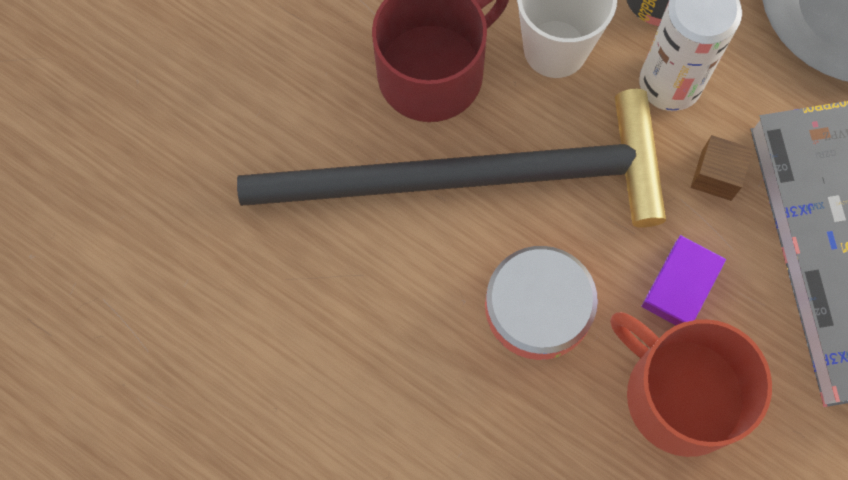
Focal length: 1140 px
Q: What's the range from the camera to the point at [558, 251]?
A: About 87.9 centimetres
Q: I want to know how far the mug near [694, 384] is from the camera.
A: About 87.8 centimetres
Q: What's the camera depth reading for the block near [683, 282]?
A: About 88.4 centimetres
